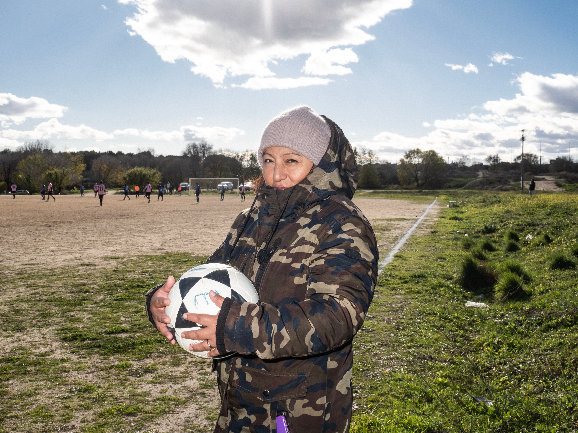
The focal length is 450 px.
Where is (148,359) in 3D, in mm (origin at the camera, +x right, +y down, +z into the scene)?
(-1637, 1669, 5302)

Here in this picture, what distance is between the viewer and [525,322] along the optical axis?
630 centimetres

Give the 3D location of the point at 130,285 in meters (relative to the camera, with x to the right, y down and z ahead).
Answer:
(-3.06, 1.34, 8.75)

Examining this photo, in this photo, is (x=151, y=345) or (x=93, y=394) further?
(x=151, y=345)

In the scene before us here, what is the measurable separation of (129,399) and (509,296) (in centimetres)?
617

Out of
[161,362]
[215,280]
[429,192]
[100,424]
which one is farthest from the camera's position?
[429,192]

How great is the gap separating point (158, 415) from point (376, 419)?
1915 millimetres

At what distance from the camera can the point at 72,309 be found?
716 centimetres

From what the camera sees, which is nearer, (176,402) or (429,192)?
(176,402)

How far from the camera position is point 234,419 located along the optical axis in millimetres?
1957

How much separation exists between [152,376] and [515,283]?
20.3 feet

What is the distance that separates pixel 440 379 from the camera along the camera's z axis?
460cm

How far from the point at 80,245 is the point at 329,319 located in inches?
568

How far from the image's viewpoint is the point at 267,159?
7.28 feet

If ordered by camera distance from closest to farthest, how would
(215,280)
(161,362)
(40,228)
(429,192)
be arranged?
(215,280) → (161,362) → (40,228) → (429,192)

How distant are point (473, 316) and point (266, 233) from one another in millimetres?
5749

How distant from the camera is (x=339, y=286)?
151 cm

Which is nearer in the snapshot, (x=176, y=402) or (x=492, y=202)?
(x=176, y=402)

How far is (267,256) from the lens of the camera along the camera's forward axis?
197 centimetres

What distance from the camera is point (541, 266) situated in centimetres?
959

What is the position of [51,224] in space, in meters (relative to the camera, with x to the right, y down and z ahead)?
(-10.86, 0.36, 20.82)

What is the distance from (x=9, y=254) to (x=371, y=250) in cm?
1331

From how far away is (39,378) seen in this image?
4.73m
